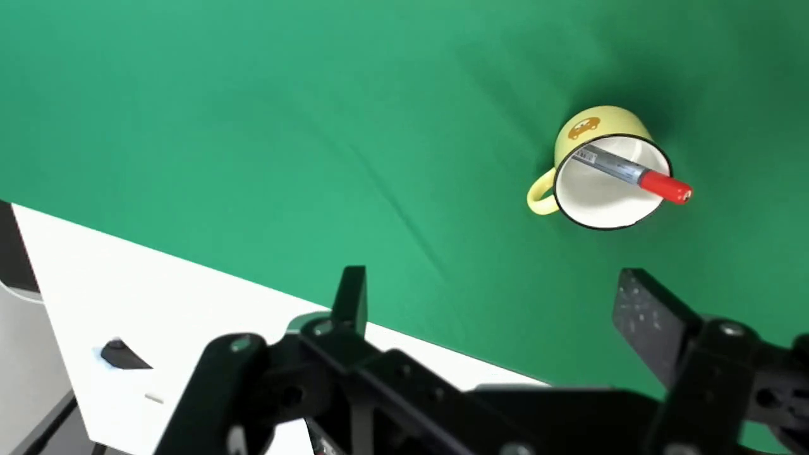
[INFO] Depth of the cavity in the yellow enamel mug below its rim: 3.2 inches
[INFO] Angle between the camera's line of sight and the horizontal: 52 deg
